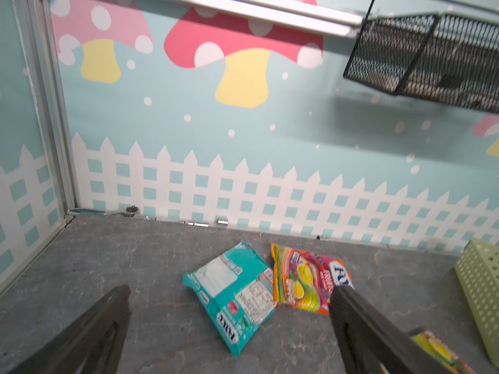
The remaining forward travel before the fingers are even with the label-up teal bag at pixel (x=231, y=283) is 17.5 cm.
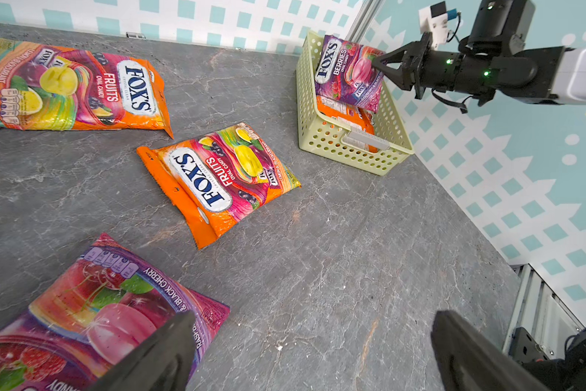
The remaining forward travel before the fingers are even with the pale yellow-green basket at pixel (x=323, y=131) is 33.5 cm.
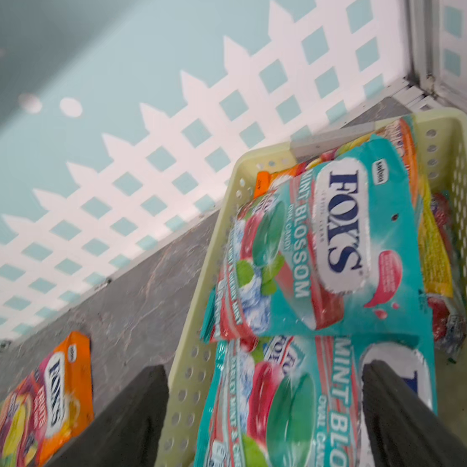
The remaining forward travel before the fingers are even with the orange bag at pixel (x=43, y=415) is 15.4 cm.
